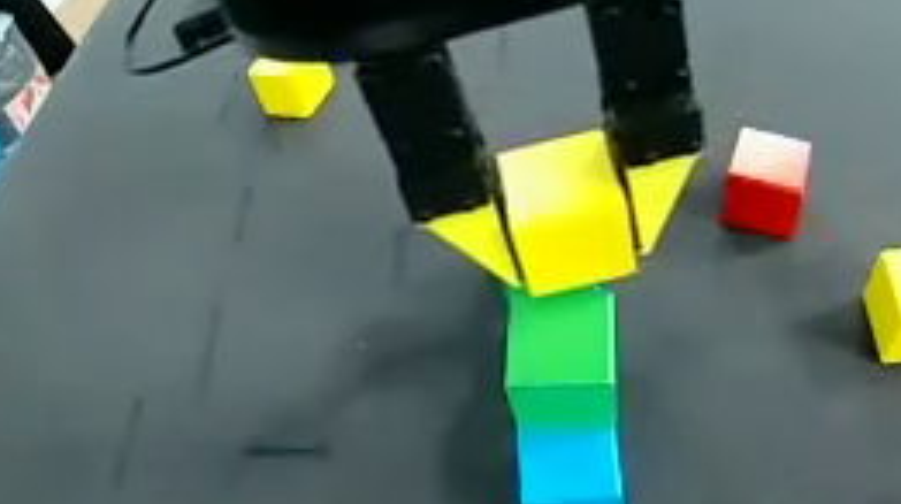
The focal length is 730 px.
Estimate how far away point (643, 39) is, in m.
0.152
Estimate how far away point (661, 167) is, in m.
0.174
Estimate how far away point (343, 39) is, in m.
0.068
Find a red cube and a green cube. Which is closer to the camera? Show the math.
Red cube: pixel (768, 181), depth ≈ 26.0 cm
Green cube: pixel (560, 357), depth ≈ 19.7 cm
Depths: 19.7 < 26.0
Answer: green cube
